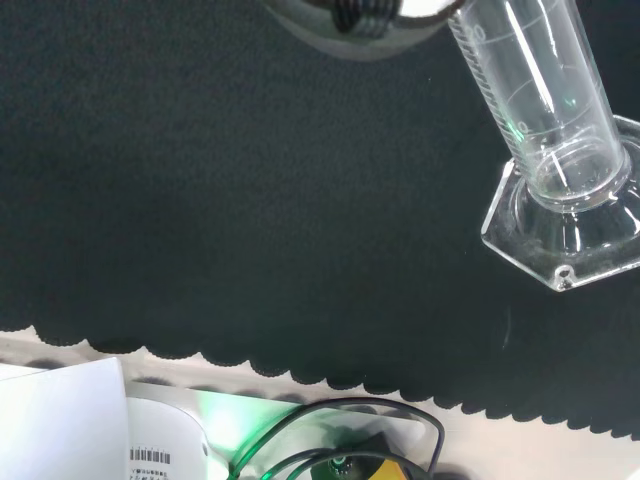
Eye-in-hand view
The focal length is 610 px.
depth from camera for the surface at (137, 339)
A. 40.1 centimetres
B. 152.2 centimetres
C. 78.1 centimetres
D. 296.7 centimetres
Answer: A
Please report the distance between the lens and the surface at (202, 79).
A. 106.1 centimetres
B. 56.7 centimetres
C. 30.2 centimetres
D. 16.1 centimetres
Answer: C
Which would the camera see as farther away: the surface at (351, 276) or the surface at (36, 47)?
A. the surface at (36, 47)
B. the surface at (351, 276)
Answer: B
how far between the surface at (36, 47) and the surface at (351, 276)
A. 22.8 centimetres
B. 13.4 centimetres
Answer: A
